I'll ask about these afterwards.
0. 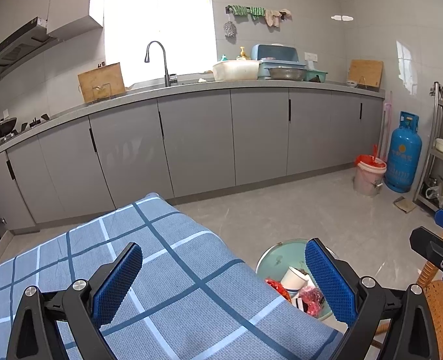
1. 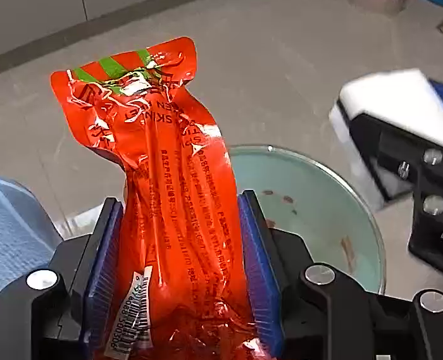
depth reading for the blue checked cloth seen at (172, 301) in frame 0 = 26.4 cm.
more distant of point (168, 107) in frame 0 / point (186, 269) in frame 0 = Point (168, 107) in frame 0.
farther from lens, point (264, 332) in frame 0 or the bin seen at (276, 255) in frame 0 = The bin seen at (276, 255) in frame 0.
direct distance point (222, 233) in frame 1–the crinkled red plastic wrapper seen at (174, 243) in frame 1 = 1.5 cm.
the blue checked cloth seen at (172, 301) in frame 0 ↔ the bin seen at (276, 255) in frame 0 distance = 30.3 cm.
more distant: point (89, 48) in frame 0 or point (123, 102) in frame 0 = Point (89, 48) in frame 0.
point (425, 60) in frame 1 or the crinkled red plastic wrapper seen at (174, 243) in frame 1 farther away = Point (425, 60) in frame 1.
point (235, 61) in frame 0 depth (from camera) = 104.3 cm.
